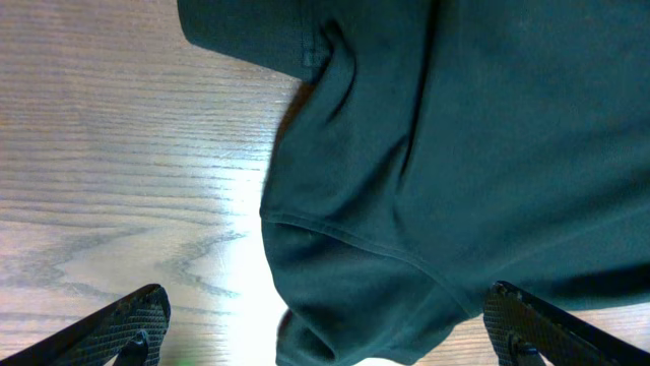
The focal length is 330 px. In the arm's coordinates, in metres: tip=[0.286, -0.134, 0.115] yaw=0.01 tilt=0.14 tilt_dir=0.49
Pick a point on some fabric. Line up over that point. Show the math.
Fabric: at (459, 181)
Spot straight below the gripper: (302, 162)
Offset right in the image ≈ 0.108 m
Offset up in the image ≈ -0.017 m
Image right, in the arm's axes = (cos(yaw), sin(yaw)) = (cos(0.01), sin(0.01)) = (1.000, 0.010)
Image up, in the arm's axes = (-sin(yaw), cos(yaw)) = (-0.010, 1.000)
Move = offset right × image right + offset up × image up = 0.108 × (1.000, 0.010) + (-0.017) × (-0.010, 1.000) = (0.108, -0.016) m
New position = tip + move = (0.286, -0.134) + (0.108, -0.016) = (0.394, -0.150) m
Length of the move = √(0.108² + (-0.016)²) = 0.109 m
Already lined up (within 0.02 m)? 0.109 ≥ 0.02, so no
